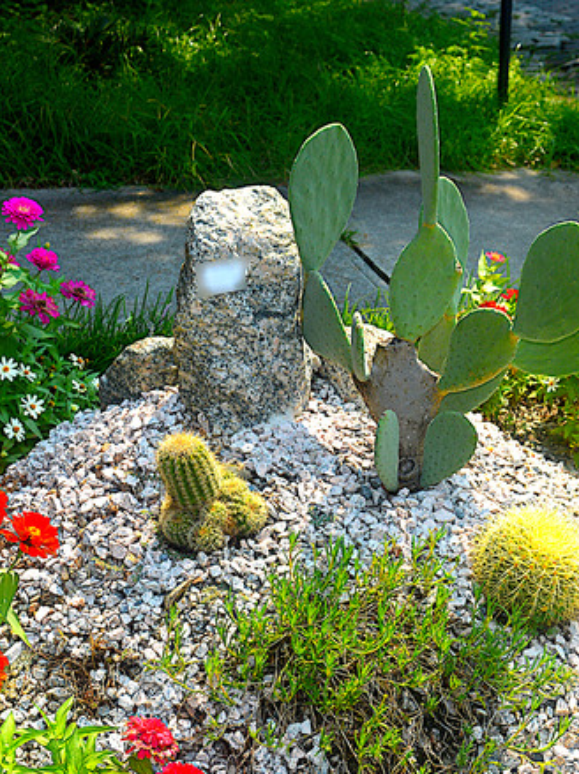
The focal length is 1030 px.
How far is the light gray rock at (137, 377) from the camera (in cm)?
327.1
